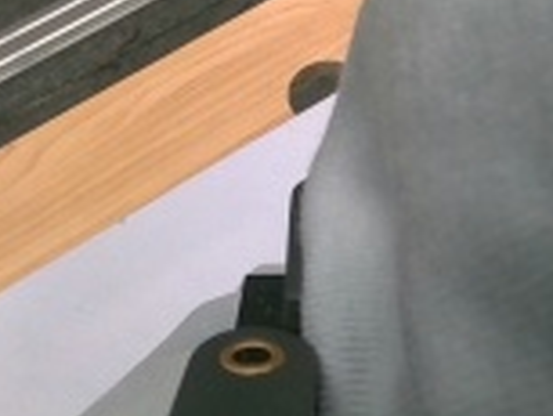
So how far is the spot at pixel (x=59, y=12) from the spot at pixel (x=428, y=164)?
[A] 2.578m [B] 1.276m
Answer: [B]
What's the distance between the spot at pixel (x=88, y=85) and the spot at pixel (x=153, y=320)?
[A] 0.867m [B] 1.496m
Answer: [A]
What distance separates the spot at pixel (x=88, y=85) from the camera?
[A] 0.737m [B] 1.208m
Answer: [B]
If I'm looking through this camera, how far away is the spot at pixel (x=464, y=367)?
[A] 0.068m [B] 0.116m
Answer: [A]
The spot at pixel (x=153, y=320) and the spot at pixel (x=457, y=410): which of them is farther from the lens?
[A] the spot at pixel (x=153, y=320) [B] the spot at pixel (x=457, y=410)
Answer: [A]
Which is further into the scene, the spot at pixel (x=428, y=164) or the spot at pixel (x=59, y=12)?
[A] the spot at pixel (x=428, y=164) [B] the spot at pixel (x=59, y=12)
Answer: [B]
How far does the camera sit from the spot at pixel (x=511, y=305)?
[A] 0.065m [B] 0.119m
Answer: [A]
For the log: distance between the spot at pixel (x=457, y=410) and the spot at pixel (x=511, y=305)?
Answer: 0.010m
